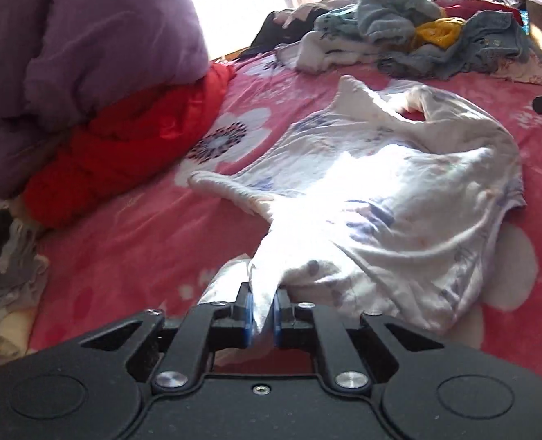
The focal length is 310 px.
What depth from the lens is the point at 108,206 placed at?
1.606 feet

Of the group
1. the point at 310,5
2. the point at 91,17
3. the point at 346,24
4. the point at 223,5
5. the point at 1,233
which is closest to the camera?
the point at 1,233

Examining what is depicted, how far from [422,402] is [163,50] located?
0.591 metres

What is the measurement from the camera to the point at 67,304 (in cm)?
34.3

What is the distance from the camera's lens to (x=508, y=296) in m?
0.201

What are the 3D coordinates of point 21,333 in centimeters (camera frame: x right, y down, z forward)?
(-34.4, 15.9, 29.4)

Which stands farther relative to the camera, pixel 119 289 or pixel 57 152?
pixel 57 152

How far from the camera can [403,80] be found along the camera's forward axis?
0.495 meters

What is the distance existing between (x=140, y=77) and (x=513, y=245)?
603 mm

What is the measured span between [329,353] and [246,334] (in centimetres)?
3.4

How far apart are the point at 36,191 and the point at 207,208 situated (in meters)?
0.359

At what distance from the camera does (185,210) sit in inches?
15.90

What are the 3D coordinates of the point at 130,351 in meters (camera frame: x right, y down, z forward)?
(-0.035, 0.033, 0.067)

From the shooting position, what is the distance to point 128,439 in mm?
40

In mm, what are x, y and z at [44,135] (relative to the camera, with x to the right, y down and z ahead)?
(-504, -190, 524)

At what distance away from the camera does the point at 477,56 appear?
17.31 inches

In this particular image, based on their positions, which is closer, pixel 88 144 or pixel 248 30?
pixel 88 144

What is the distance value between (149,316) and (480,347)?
239 millimetres

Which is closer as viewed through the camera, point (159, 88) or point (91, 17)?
point (91, 17)

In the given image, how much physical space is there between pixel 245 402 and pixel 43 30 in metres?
0.712

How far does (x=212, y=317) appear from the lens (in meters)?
0.093

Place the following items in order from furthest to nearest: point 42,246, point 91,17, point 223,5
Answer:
point 223,5 > point 42,246 > point 91,17

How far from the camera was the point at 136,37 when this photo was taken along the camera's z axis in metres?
0.423
